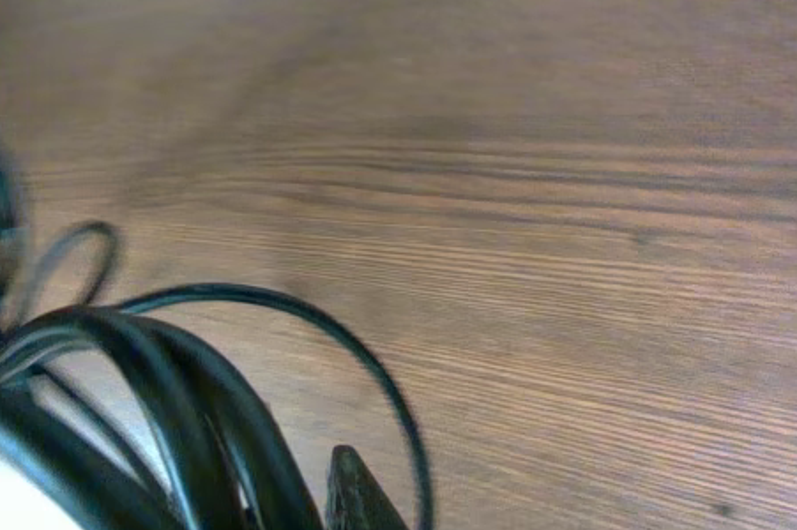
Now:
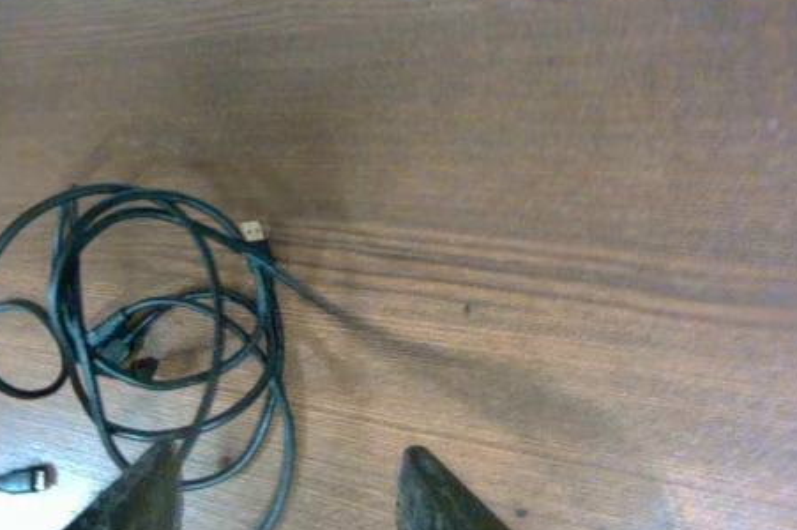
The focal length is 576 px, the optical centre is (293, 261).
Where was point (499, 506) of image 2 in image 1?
[689, 496]
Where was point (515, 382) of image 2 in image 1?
[711, 333]
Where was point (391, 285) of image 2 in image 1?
[532, 213]
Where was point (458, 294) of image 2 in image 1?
[625, 220]
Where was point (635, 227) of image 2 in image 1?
out of view
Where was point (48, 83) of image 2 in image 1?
[128, 16]
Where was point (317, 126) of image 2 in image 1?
[433, 30]
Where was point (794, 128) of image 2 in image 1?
out of view
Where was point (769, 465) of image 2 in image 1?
out of view
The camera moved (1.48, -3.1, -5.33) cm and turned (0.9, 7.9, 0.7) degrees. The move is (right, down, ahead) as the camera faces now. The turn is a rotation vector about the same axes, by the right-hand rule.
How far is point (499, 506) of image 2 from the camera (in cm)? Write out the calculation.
Match in image 1: (689, 496)
Lens distortion: small
Without the rotation = (689, 496) rotated by (-0.9, -7.9, -0.7) degrees = (586, 484)
Disparity in x = 586 - 499 = 87 px
Pixels from centre = 586 - 293 = 293 px
Depth = (focal length · move right - pixels from centre · move ahead) / disparity = (576 · 1.48 - 293 · (-5.33)) / 87 = (852.48 - (-1561.69)) / 87 = 2414.17 / 87 = 27.7 cm
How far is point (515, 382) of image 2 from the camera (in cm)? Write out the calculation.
Match in image 1: (711, 333)
Lens distortion: small
Without the rotation = (711, 333) rotated by (-0.9, -7.9, -0.7) degrees = (602, 332)
Disparity in x = 602 - 515 = 87 px
Pixels from centre = 602 - 293 = 309 px
Depth = (focal length · move right - pixels from centre · move ahead) / disparity = (576 · 1.48 - 309 · (-5.33)) / 87 = (852.48 - (-1646.97)) / 87 = 2499.45 / 87 = 28.7 cm
